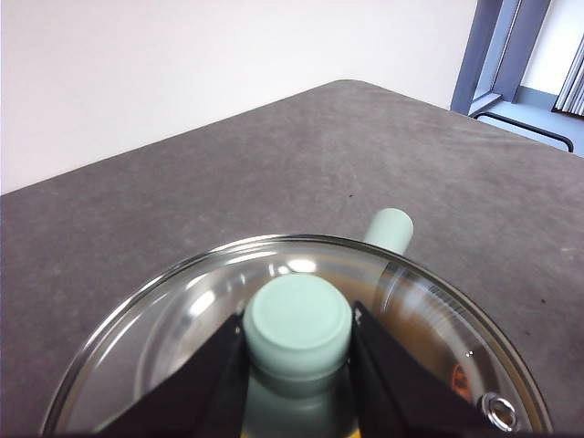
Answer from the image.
Getting the lid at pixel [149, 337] to the small mint-green knob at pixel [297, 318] means moving it which way on screen, right or left?
Right
If the fingers spread to 5 cm, is the small mint-green knob too wide for them? Write 1 for yes and 0 for no.
0
Looking at the small mint-green knob, would the lid have to come closer to the camera or go farther from it to end up there?
Closer
